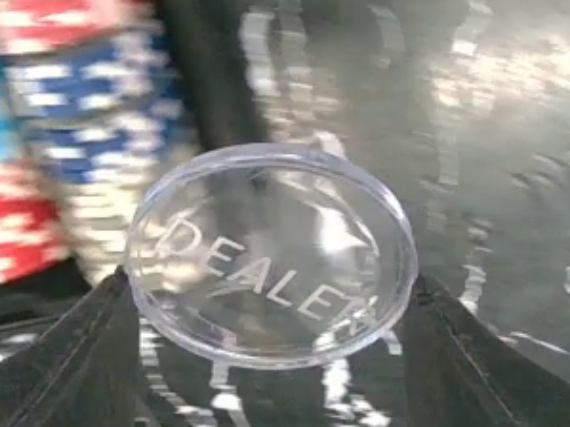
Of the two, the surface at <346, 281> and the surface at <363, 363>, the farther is the surface at <363, 363>.
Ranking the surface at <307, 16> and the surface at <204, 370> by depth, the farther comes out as the surface at <204, 370>.
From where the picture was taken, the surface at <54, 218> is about 230 millimetres away.
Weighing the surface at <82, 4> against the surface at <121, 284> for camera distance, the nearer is the surface at <121, 284>.
